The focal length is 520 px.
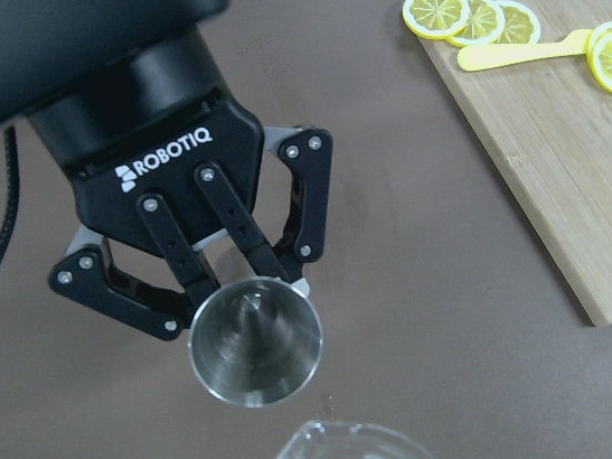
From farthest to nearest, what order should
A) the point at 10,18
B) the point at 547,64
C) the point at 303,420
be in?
the point at 547,64, the point at 303,420, the point at 10,18

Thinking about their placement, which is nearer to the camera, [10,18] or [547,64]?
[10,18]

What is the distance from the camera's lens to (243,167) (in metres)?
0.20

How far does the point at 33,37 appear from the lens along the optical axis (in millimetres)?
122

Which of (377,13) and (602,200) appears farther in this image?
(377,13)

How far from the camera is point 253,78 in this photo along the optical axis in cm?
46.4

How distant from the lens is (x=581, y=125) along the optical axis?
1.441 ft

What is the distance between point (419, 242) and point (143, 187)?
27.2 centimetres

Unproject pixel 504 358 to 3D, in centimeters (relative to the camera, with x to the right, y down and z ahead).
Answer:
(15.0, 9.8, 39.2)

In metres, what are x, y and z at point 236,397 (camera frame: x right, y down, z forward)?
(-0.025, 0.062, 0.189)

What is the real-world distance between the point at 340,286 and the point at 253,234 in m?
0.21

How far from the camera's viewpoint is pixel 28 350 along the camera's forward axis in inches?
15.05

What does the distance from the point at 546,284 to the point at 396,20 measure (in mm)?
274

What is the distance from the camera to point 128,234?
0.20 meters

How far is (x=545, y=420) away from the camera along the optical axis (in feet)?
1.24

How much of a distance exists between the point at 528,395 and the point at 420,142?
219 mm

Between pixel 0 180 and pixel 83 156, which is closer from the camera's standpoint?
pixel 83 156

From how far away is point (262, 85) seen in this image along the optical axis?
46.2 centimetres

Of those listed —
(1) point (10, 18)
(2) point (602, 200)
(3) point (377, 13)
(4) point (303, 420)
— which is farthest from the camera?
(3) point (377, 13)

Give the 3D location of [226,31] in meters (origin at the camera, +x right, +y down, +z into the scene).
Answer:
(-0.073, -0.183, 0.480)

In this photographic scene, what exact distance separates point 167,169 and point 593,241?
1.149ft

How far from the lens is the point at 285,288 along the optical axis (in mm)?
184

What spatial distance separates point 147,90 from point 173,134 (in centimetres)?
2.2
